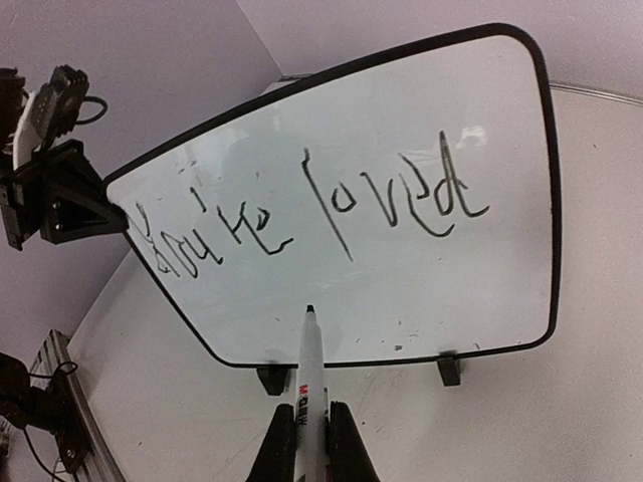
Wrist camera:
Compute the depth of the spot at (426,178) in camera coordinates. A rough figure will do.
Its depth is about 17 centimetres.
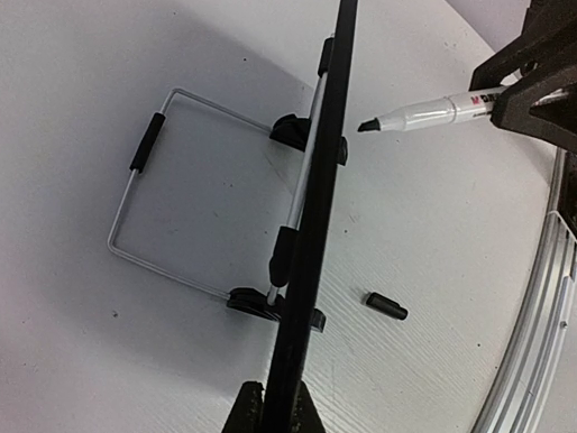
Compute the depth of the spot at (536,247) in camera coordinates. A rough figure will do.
Its depth is about 47 centimetres.
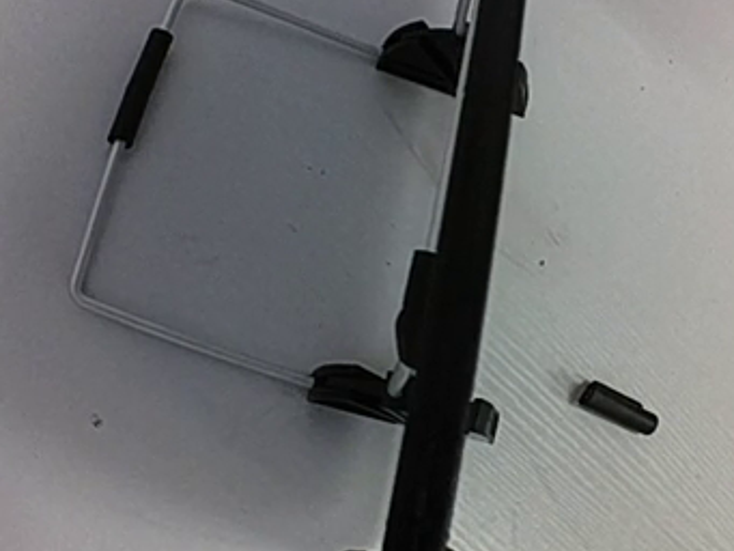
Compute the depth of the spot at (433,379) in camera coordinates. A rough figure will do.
Its depth is about 7 centimetres.
